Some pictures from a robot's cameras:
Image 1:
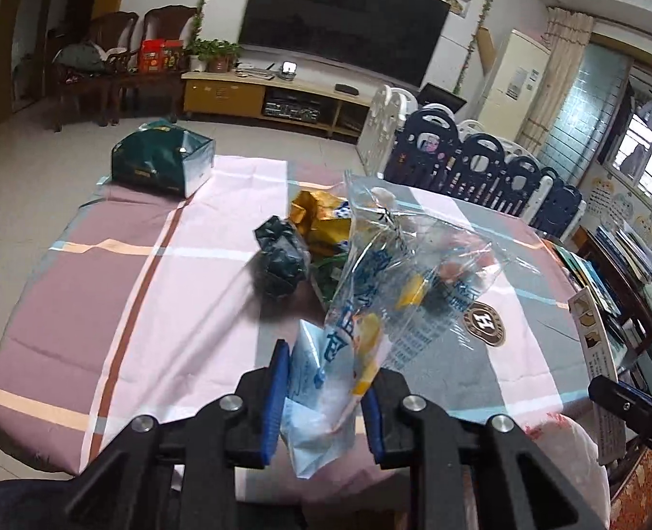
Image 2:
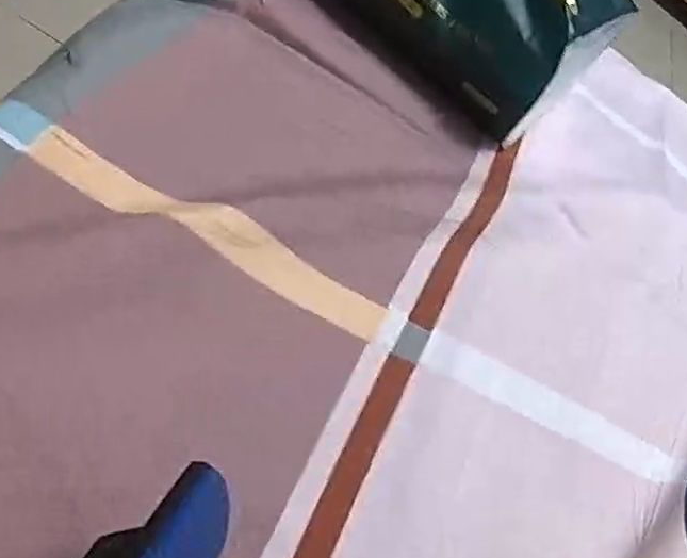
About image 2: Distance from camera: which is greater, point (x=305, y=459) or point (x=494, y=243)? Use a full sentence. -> Measured from the camera, the farther of point (x=305, y=459) and point (x=494, y=243) is point (x=494, y=243).
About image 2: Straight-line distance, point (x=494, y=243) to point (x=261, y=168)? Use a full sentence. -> Point (x=494, y=243) and point (x=261, y=168) are 93 millimetres apart.
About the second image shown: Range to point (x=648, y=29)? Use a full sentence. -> From the lens, point (x=648, y=29) is about 1689 millimetres away.
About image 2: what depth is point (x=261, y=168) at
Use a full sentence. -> The distance between the lens and point (x=261, y=168) is 221 millimetres.
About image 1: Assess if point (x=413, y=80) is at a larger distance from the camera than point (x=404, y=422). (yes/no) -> yes
